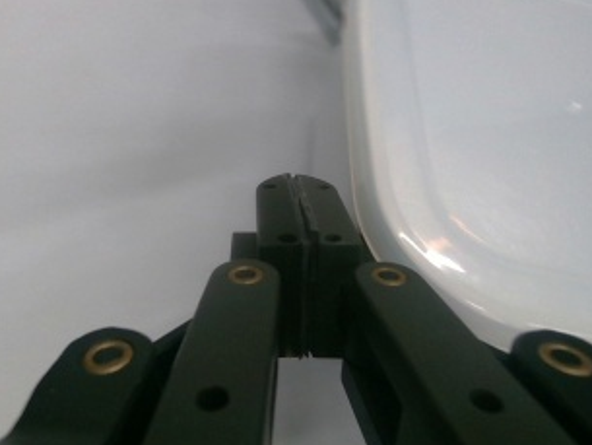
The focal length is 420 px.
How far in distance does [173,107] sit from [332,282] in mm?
111

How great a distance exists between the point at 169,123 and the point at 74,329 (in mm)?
82

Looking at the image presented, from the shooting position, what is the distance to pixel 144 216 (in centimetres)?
13.8

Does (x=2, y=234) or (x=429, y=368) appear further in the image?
(x=2, y=234)

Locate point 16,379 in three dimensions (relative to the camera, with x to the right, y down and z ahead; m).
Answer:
(-0.075, 0.042, 0.107)

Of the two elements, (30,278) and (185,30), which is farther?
(185,30)

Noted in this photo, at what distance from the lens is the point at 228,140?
0.161 meters

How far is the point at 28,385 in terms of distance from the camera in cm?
10.8

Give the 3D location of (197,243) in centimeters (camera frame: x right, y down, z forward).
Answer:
(-3.3, 0.7, 13.8)

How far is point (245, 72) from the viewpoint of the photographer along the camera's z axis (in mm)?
180

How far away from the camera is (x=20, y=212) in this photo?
5.09 inches

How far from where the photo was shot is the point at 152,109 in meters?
0.160

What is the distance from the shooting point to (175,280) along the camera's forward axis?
0.130m

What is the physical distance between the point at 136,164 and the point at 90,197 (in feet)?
0.066

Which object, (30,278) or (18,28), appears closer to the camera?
(30,278)

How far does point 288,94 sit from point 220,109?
0.102 ft

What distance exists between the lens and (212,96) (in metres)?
0.170

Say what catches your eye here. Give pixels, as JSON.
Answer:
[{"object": "dish", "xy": [532, 154]}]
